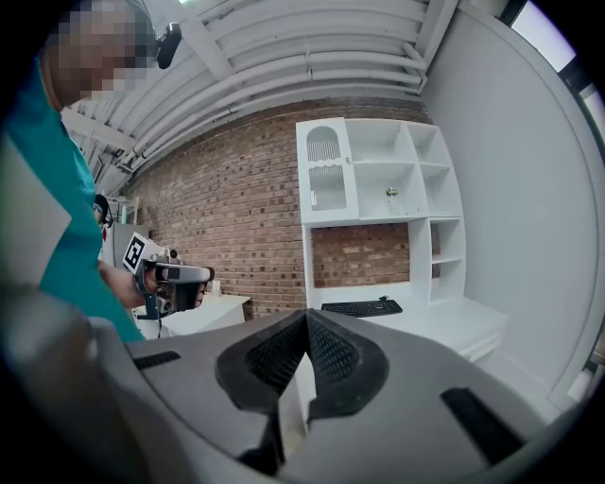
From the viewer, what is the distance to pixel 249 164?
1.152 meters

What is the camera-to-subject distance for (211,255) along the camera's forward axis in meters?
1.223

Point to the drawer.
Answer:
(480, 345)

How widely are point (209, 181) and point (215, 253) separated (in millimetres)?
737

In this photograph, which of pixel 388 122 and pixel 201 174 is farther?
pixel 201 174

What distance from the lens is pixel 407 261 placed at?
37.74 inches

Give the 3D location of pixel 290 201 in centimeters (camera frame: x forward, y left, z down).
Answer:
(109.6, 12.1, -31.7)

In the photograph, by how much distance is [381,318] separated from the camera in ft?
2.110

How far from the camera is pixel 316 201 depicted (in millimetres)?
736

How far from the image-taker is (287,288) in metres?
1.104

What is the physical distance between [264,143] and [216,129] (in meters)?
0.767

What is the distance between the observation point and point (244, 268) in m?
1.163

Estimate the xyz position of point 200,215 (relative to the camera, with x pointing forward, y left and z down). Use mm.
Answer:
(1242, 1059, -274)

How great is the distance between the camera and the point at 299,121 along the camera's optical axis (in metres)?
1.088

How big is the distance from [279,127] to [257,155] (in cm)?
34.7

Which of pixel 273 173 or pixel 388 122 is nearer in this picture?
pixel 388 122

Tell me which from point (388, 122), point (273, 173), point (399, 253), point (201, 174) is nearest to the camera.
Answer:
point (388, 122)

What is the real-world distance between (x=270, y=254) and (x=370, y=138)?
1163mm
